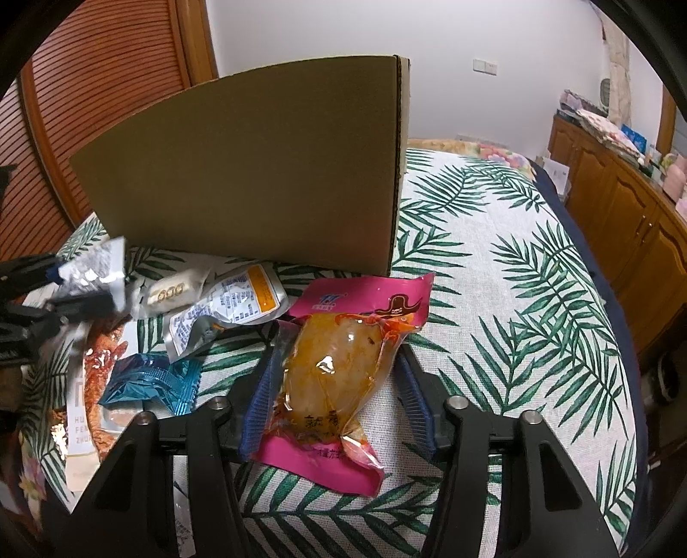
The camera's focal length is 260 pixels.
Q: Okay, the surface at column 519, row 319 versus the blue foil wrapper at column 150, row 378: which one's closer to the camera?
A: I'd say the blue foil wrapper at column 150, row 378.
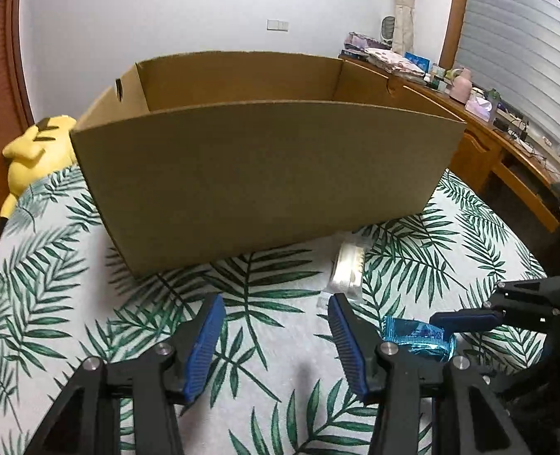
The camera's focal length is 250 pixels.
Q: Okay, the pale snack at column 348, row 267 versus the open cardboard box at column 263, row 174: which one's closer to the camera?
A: I'd say the open cardboard box.
